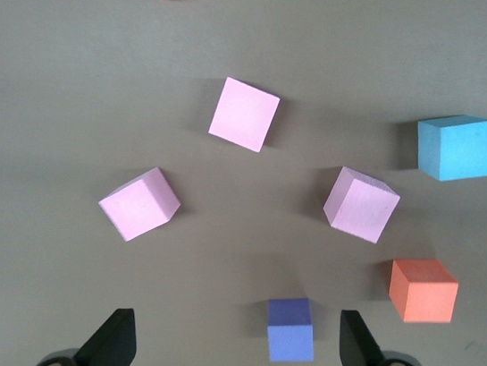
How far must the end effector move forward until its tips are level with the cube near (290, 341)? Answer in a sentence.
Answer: Depth-wise, along the approach, the cube near (290, 341) lies in front of the fingers by 28.7 cm.
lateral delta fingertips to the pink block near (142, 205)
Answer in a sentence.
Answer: To line the gripper up with the pink block near (142, 205), it needs to move 12.7 cm to the left.
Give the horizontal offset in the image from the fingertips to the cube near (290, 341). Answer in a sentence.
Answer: The left/right gap between the gripper fingers and the cube near (290, 341) measures 5.2 cm to the right.
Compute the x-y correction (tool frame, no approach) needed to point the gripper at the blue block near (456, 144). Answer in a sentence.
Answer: The planar move that aligns the end effector with the blue block near (456, 144) is 22.4 cm to the right and 10.2 cm up.
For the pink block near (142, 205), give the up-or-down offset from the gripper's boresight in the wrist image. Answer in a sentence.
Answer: In the tool frame, the up-or-down offset from the tool line to the pink block near (142, 205) is 3.2 cm up.
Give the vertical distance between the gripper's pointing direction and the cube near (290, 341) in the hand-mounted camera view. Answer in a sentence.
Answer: Looking through the wrist camera, the vertical separation between the gripper's forward line and the cube near (290, 341) is 15.6 cm down.
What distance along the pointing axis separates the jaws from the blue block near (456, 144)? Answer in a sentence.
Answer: The forward offset of the blue block near (456, 144) from the gripper's fingertips along the gripper's axis is 22.0 cm.
